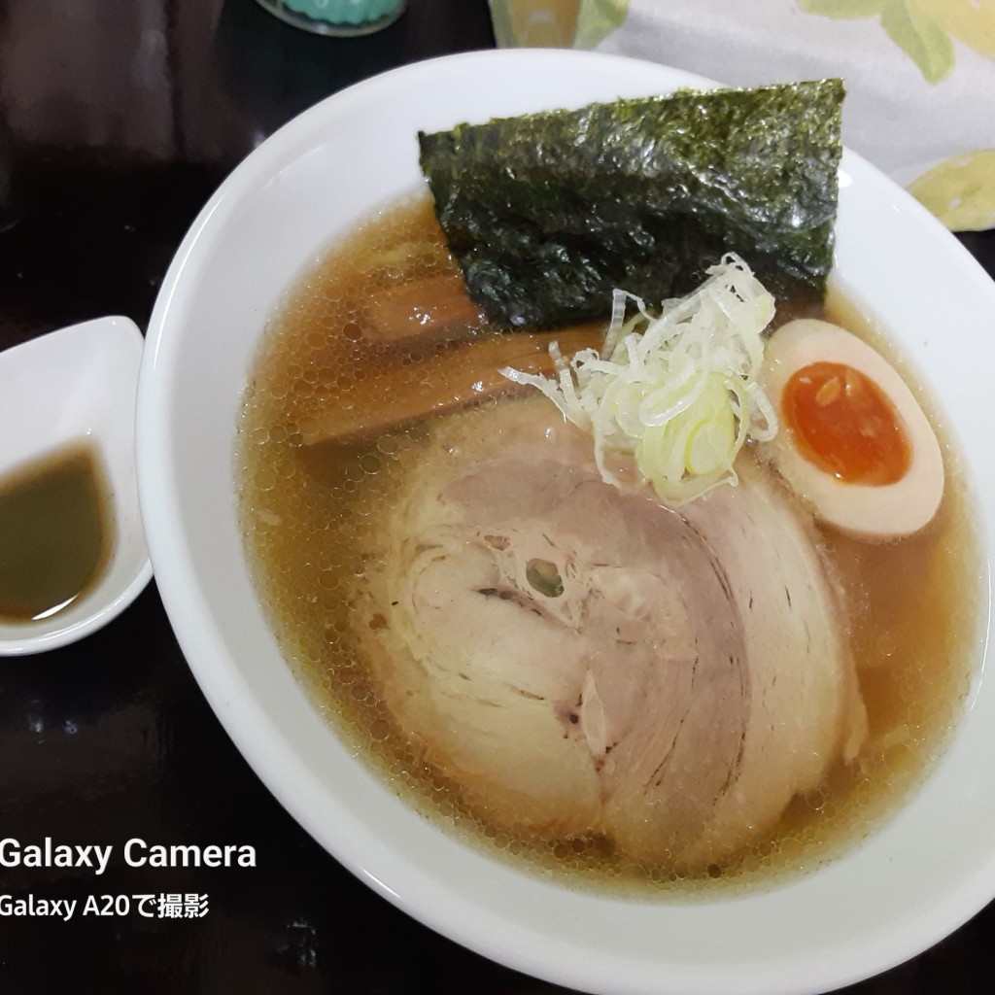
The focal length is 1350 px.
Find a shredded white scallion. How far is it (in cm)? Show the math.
Location: (673, 384)
Opposite edges: (594, 446), (773, 302)
Size in pixels = sqrt((773 - 594)**2 + (446 - 302)**2) = 230 px
Physical size ~ 5.2 cm
Distance = focal length * physical size / size in pixels = 1350 * 5.2 / 230 = 30.5 cm
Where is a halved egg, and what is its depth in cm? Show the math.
Location: (850, 431)
Opposite edges: (786, 325), (909, 533)
Size in pixels = sqrt((909 - 786)**2 + (533 - 325)**2) = 242 px
Physical size ~ 5.7 cm
Distance = focal length * physical size / size in pixels = 1350 * 5.7 / 242 = 31.8 cm
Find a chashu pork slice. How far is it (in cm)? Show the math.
Location: (604, 641)
Opposite edges: (381, 523), (835, 761)
Size in pixels = sqrt((835 - 381)**2 + (761 - 523)**2) = 513 px
Physical size ~ 11.0 cm
Distance = focal length * physical size / size in pixels = 1350 * 11.0 / 513 = 28.9 cm
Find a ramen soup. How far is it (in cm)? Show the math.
Location: (600, 582)
Opposite edges: (242, 428), (943, 732)
Size in pixels = sqrt((943 - 242)**2 + (732 - 428)**2) = 764 px
Physical size ~ 16.7 cm
Distance = focal length * physical size / size in pixels = 1350 * 16.7 / 764 = 29.5 cm
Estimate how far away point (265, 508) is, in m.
0.28
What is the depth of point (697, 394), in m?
0.30
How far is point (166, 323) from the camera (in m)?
0.26
